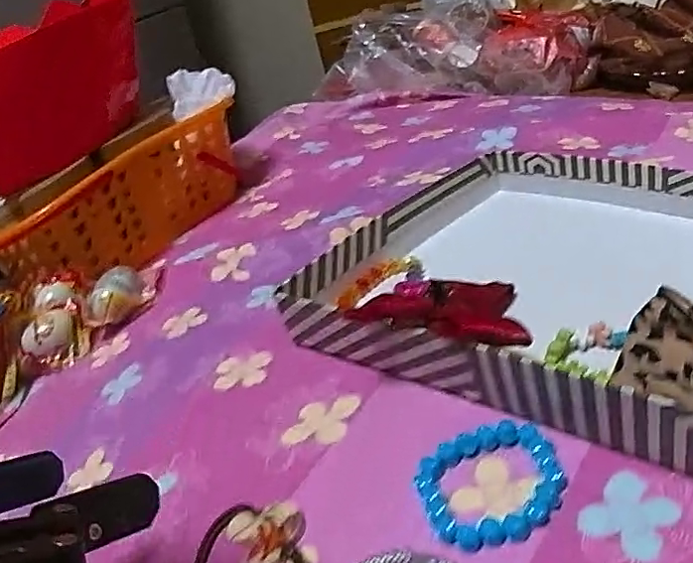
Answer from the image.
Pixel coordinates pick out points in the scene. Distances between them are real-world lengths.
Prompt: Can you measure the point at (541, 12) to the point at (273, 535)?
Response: around 1.027 meters

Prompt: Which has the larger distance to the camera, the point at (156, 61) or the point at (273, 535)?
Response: the point at (156, 61)

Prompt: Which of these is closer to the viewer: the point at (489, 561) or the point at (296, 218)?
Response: the point at (489, 561)

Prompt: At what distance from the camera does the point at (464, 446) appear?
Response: around 0.249 meters

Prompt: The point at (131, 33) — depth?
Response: around 0.636 meters

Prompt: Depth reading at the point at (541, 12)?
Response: around 0.999 meters

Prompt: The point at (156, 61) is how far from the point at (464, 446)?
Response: around 1.422 meters

